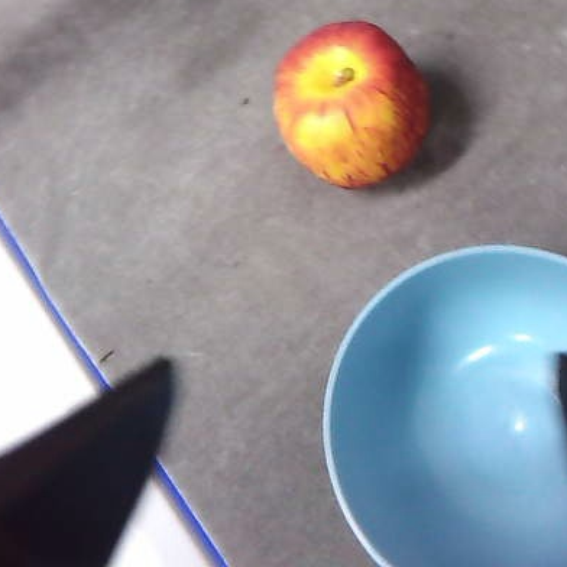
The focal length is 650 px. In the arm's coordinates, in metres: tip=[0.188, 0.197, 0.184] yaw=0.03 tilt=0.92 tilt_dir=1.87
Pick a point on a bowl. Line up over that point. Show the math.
Bowl: at (447, 444)
Where the gripper would land: (499, 483)
Offset right in the image ≈ -0.019 m
Offset up in the image ≈ 0.015 m
Image right, in the arm's axes = (cos(yaw), sin(yaw)) = (cos(0.03), sin(0.03)) = (1.000, 0.030)
Image up, in the arm's axes = (-sin(yaw), cos(yaw)) = (-0.030, 1.000)
Move = offset right × image right + offset up × image up = -0.019 × (1.000, 0.030) + 0.015 × (-0.030, 1.000) = (-0.019, 0.014) m
New position = tip + move = (0.188, 0.197) + (-0.019, 0.014) = (0.169, 0.211) m
Length of the move = √((-0.019)² + 0.014²) = 0.024 m
Lined up to begin with (within 0.02 m)? 0.024 ≥ 0.02, so no
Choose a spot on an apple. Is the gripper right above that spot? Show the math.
Apple: at (350, 110)
Where the gripper would land: (499, 483)
Offset right in the image ≈ -0.040 m
Offset up in the image ≈ 0.142 m
Image right, in the arm's axes = (cos(yaw), sin(yaw)) = (cos(0.03), sin(0.03)) = (1.000, 0.030)
Image up, in the arm's axes = (-sin(yaw), cos(yaw)) = (-0.030, 1.000)
Move = offset right × image right + offset up × image up = -0.040 × (1.000, 0.030) + 0.142 × (-0.030, 1.000) = (-0.044, 0.141) m
New position = tip + move = (0.188, 0.197) + (-0.044, 0.141) = (0.144, 0.338) m
Length of the move = √((-0.044)² + 0.141²) = 0.148 m
Lined up (within 0.02 m)? 0.148 ≥ 0.02, so no
